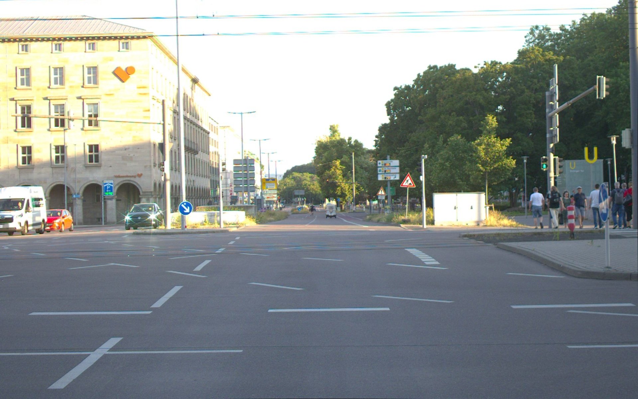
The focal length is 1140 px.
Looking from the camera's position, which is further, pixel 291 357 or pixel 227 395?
pixel 291 357

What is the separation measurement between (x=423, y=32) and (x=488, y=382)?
72.1ft

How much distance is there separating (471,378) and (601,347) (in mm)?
2017

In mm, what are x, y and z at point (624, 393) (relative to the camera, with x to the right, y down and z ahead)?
(2245, 1437, 8305)

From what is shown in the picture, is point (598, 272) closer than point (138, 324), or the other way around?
point (138, 324)

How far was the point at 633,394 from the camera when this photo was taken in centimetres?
830

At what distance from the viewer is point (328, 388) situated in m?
8.69

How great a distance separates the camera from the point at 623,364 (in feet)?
31.3

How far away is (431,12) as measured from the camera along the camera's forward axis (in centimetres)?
2716

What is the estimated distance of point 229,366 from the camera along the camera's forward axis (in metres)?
9.54

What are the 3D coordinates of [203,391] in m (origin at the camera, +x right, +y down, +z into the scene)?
(-0.85, 1.45, 8.49)

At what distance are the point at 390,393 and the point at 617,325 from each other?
4.49 metres

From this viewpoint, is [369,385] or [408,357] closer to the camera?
[369,385]

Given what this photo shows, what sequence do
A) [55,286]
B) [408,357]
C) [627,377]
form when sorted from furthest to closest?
[55,286] > [408,357] > [627,377]

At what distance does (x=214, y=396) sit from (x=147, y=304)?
676 centimetres

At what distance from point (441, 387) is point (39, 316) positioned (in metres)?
6.71

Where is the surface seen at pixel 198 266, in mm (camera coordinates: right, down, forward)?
(-2207, 1322, 21197)

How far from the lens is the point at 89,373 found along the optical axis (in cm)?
941

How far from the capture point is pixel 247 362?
9.98m

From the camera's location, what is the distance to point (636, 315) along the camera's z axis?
42.2 ft

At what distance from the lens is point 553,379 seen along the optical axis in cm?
892

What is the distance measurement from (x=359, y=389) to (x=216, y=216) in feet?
165

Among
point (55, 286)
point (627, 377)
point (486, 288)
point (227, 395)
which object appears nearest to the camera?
point (227, 395)
